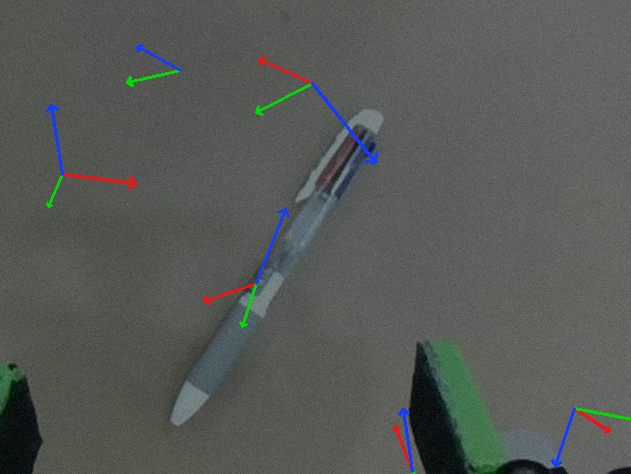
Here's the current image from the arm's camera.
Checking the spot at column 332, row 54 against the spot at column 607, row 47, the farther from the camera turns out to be the spot at column 607, row 47.
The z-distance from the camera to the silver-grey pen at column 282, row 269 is twenty-five centimetres.
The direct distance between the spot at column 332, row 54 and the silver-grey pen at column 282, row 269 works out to nine centimetres.
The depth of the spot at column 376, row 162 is twenty-seven centimetres.
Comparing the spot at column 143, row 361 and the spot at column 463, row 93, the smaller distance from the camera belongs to the spot at column 143, row 361.
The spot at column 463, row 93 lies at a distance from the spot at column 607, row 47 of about nine centimetres.
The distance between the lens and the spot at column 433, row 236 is twenty-seven centimetres.
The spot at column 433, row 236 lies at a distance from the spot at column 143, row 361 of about twelve centimetres.
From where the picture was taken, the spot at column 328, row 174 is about twenty-five centimetres away.
